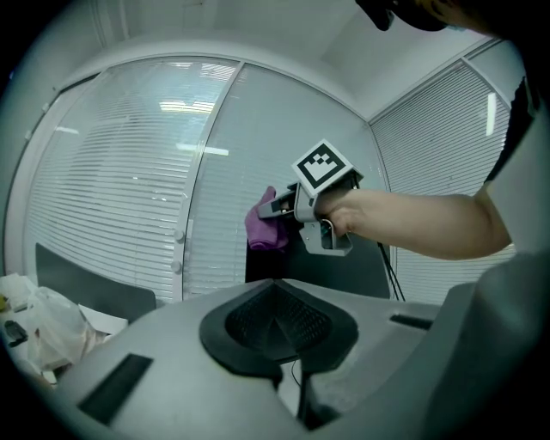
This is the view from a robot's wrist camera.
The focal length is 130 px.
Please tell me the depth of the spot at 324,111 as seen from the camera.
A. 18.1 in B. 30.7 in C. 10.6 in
B. 30.7 in
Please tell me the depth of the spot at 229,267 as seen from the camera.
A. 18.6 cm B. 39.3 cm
B. 39.3 cm
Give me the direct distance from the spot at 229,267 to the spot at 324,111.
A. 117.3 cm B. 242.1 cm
A. 117.3 cm
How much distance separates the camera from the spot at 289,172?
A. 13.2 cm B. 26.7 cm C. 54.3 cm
C. 54.3 cm
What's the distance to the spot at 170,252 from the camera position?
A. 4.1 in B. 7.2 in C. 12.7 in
C. 12.7 in
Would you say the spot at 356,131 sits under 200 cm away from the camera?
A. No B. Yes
B. Yes
